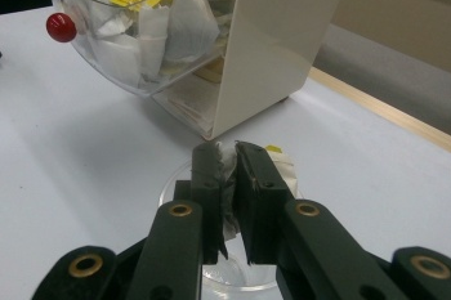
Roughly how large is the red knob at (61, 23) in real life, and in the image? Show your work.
Actual size ≈ 1.6 cm
Edges: (61, 13), (61, 41)
Size in pixels = 41 - 13 = 28 px
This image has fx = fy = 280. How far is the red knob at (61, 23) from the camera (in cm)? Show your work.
Depth = focal length * actual size / size in pixels = 280 * 1.6 / 28 = 16.0 cm
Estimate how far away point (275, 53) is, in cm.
24.9
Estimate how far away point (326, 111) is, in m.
0.348
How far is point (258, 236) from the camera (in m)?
0.079
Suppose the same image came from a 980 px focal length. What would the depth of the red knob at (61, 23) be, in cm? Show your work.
Depth = focal length * actual size / size in pixels = 980 * 1.6 / 28 = 56.0 cm
